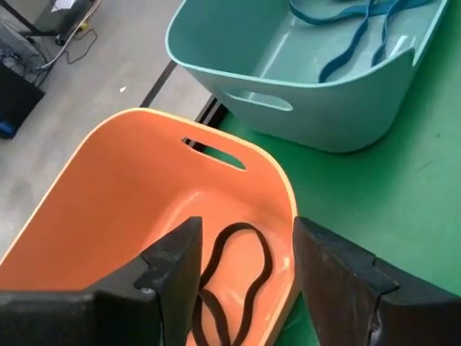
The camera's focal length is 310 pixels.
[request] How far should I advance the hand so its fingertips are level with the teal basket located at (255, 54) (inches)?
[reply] 10.7 in.
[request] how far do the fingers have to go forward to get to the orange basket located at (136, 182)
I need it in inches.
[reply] 6.7 in.
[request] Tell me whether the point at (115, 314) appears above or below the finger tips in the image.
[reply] Below.
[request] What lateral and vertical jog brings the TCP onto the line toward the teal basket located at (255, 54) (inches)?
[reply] 1.1 in right and 2.6 in up.
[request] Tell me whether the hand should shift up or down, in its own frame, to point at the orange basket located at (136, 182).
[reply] Down.
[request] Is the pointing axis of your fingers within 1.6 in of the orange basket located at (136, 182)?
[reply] No.
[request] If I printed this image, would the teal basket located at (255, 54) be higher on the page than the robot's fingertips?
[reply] Yes.
